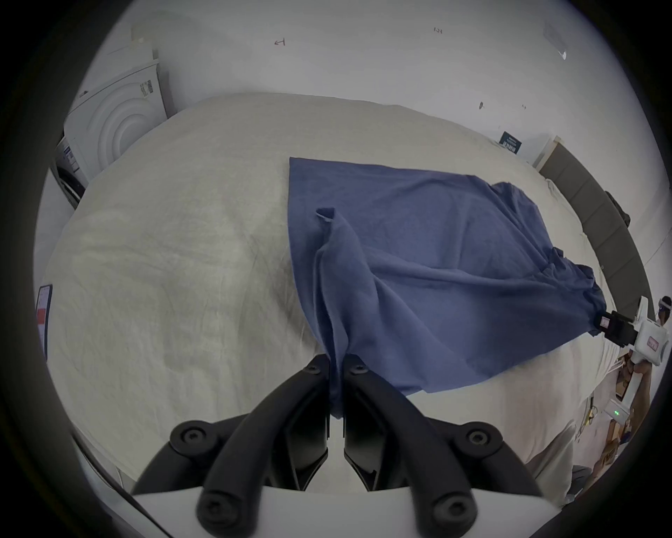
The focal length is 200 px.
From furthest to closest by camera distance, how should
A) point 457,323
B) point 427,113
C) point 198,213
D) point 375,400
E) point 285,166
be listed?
1. point 427,113
2. point 285,166
3. point 198,213
4. point 457,323
5. point 375,400

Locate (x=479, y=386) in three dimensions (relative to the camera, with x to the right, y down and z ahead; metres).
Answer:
(0.158, 0.128, 0.156)

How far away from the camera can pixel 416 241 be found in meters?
0.23

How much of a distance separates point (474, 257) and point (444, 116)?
3.072ft

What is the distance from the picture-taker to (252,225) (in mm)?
220

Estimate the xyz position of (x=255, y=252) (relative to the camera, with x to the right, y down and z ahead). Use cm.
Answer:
(-8.8, -1.9, 20.4)

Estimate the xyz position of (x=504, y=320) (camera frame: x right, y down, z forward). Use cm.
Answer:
(21.3, 6.4, 18.8)

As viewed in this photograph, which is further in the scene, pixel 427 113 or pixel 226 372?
pixel 427 113

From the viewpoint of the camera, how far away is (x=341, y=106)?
0.53 m

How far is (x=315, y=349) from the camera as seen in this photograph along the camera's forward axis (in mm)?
166

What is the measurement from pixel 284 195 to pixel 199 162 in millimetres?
210

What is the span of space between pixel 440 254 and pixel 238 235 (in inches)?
9.64

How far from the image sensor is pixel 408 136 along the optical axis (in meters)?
0.43

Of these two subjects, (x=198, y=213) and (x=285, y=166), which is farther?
(x=285, y=166)

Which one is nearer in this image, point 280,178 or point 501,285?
point 501,285

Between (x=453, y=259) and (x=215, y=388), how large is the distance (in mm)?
296

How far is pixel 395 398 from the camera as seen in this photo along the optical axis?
6.5 centimetres

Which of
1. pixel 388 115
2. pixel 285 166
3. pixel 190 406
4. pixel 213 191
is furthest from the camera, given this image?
pixel 388 115

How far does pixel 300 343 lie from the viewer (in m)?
0.17

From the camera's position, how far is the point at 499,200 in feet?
1.02

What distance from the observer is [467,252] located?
0.771ft

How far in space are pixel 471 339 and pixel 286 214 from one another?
263mm

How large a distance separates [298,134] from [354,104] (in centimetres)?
41.7
